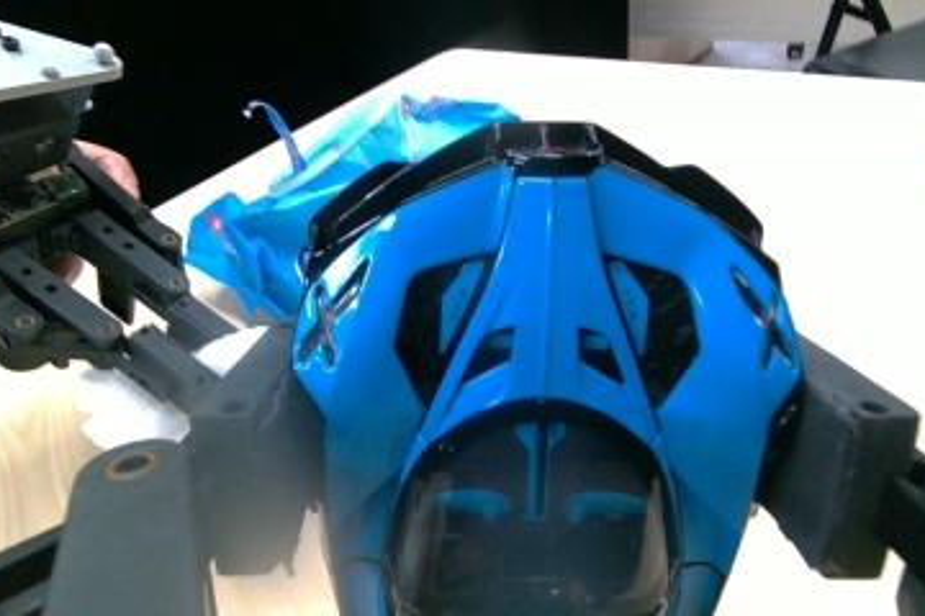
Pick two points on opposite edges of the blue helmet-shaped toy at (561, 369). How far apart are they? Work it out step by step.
Actual size ≈ 6.5 cm
Edges: (296, 369), (800, 369)
Apparent size = 800 − 296 = 504 px
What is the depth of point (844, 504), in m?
0.069
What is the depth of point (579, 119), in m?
0.434
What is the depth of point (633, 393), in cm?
6.6
